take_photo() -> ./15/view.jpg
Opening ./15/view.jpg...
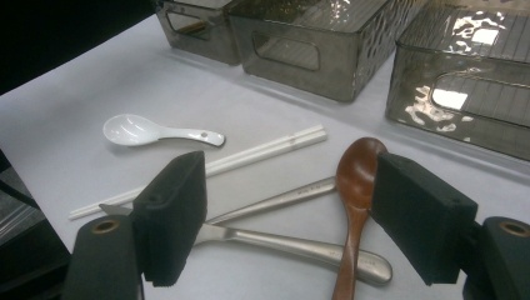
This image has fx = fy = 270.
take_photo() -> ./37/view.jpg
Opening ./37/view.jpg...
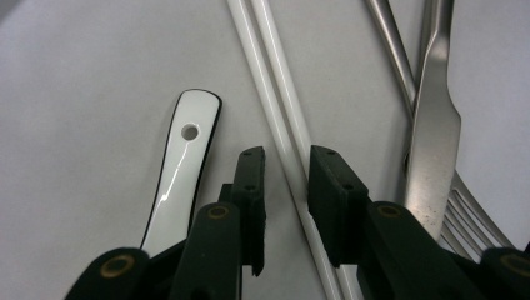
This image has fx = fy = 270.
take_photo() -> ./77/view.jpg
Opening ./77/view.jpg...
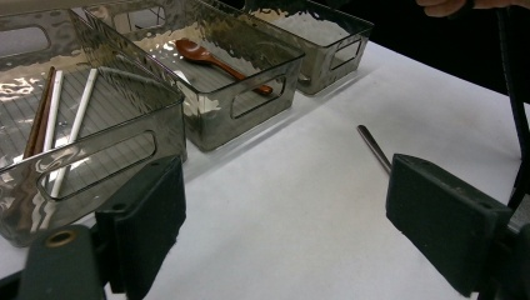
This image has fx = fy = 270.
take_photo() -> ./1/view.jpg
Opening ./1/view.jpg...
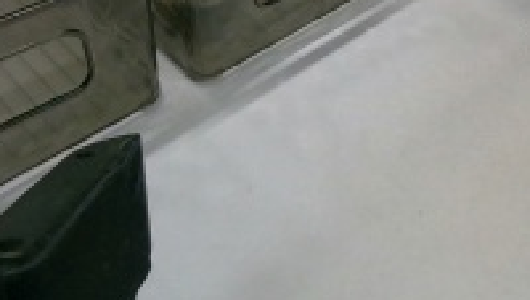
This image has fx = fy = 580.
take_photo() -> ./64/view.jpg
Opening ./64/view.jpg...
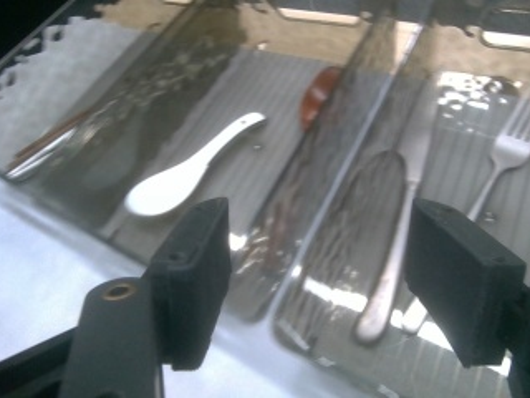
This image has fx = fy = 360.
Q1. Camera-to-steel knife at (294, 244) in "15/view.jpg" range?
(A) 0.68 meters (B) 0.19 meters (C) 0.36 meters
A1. B

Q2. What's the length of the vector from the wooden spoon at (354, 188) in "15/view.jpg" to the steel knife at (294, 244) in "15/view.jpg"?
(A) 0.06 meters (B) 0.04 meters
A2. A

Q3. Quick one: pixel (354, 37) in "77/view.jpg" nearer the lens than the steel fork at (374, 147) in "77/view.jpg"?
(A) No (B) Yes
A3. A

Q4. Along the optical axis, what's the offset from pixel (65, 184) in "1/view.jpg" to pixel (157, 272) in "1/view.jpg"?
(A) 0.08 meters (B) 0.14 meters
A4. B

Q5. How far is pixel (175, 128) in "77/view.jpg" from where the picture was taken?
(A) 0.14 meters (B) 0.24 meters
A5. B

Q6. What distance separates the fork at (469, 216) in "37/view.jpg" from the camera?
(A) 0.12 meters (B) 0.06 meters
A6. A

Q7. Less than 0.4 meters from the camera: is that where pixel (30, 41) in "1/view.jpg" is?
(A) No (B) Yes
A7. B

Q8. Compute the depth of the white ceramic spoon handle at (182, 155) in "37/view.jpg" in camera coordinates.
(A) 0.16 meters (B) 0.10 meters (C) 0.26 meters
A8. B

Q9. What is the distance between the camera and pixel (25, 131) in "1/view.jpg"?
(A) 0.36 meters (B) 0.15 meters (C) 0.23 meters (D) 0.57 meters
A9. C

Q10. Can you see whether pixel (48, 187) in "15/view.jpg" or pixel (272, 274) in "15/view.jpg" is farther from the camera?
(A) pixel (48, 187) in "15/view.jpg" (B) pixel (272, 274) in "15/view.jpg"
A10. A

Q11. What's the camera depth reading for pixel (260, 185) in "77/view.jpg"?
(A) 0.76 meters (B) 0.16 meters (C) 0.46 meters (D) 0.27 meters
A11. D

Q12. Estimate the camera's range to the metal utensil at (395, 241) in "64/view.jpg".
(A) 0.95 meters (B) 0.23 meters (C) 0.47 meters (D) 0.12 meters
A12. B

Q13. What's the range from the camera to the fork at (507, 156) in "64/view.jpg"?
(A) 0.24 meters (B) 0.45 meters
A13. A

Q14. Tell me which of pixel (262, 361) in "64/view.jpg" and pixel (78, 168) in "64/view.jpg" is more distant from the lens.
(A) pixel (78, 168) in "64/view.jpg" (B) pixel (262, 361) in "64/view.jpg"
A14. A

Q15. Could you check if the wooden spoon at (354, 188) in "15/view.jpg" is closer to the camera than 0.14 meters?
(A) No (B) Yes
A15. A

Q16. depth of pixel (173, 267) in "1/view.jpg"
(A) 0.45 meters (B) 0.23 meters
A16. B

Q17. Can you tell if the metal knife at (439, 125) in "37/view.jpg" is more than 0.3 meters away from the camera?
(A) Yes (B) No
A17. B

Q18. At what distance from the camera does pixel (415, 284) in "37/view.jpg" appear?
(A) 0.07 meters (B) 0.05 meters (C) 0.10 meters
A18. B

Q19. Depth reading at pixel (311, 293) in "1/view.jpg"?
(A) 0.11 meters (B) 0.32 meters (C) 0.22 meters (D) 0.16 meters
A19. C

